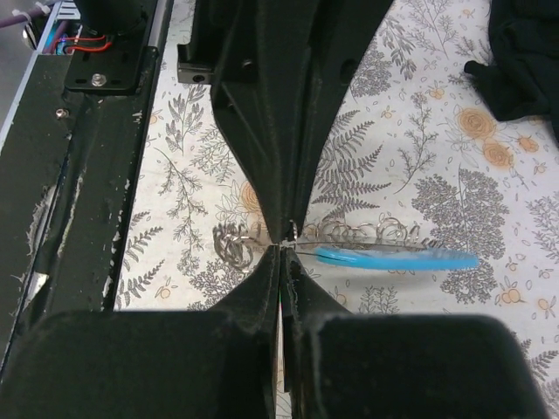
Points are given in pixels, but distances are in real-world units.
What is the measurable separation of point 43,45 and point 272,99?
0.38 m

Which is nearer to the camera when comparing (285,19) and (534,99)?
(285,19)

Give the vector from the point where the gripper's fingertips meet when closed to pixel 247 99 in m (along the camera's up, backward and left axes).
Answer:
(0.071, -0.008, 0.015)

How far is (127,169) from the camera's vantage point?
1.017ft

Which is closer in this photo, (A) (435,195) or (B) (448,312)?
(B) (448,312)

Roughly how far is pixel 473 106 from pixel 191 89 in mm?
298

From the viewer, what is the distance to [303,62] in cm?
12.5

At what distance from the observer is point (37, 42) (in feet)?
1.22

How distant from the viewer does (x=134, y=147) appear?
32.0 centimetres

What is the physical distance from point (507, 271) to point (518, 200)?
74 mm

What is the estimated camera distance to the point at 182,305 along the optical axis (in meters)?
0.26

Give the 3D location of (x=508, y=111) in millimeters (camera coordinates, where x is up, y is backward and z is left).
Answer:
(105, -347, -232)

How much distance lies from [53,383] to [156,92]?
36.3 cm

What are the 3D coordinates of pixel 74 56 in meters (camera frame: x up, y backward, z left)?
(0.163, -0.351, 0.216)

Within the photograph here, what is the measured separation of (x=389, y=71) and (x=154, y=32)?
268 millimetres

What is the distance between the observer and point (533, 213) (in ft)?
1.02

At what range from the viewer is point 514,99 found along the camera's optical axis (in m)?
0.34

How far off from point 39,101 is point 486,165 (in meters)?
0.44

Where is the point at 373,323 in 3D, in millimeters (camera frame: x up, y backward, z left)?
(-11, -33, -9)

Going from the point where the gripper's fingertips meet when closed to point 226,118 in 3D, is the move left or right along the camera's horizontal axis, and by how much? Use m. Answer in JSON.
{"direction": "left", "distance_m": 0.028}

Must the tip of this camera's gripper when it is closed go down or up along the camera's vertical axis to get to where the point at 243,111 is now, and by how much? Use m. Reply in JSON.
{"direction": "up", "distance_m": 0.066}

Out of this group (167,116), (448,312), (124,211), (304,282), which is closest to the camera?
(304,282)

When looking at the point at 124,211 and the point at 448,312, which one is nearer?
the point at 448,312

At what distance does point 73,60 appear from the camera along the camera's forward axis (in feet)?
1.14

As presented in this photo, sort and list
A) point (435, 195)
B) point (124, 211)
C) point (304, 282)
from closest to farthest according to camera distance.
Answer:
point (304, 282), point (124, 211), point (435, 195)

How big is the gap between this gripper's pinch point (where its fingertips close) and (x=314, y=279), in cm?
13.5

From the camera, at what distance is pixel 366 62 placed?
379 mm
